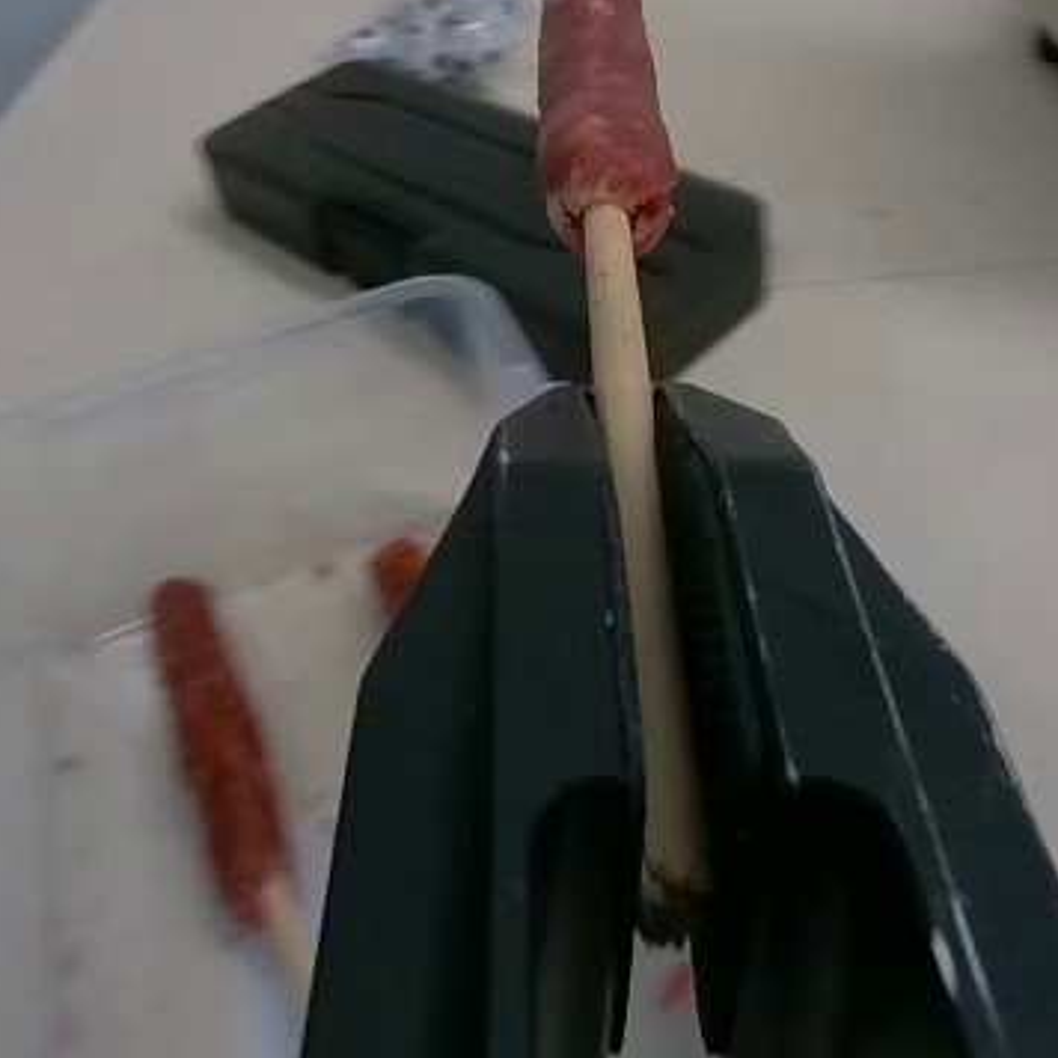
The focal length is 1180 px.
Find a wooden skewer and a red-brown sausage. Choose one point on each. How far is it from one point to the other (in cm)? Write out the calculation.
Wooden skewer: pixel (625, 349), depth ≈ 9.9 cm
Red-brown sausage: pixel (601, 72), depth ≈ 13.9 cm
Gap in the image plane ≈ 3.3 cm
Depth gap = 13.9 - 9.9 = 4.0 cm
Distance = sqrt(gap in the image plane^2 + depth gap^2) = sqrt(3.3^2 + 4.0^2) = 5.2 cm
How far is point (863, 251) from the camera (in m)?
0.371
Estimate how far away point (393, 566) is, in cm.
28.6
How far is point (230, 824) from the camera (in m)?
0.241
